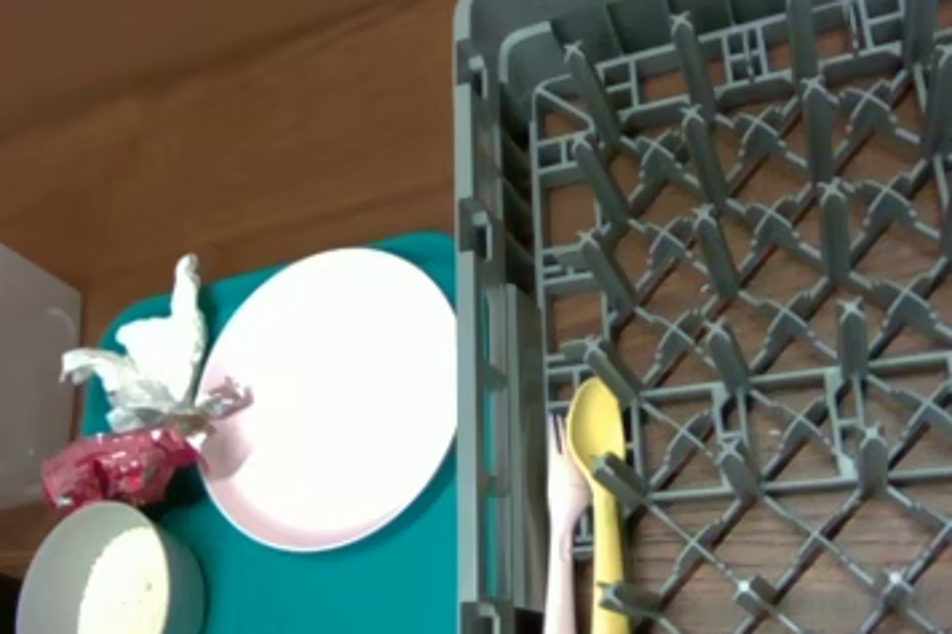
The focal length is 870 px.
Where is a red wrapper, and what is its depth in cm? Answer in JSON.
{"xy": [121, 464], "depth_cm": 50.4}
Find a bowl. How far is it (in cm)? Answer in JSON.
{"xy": [54, 584], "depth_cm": 54.3}
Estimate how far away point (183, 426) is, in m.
0.511
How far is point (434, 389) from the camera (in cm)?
50.3
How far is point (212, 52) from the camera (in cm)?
68.8
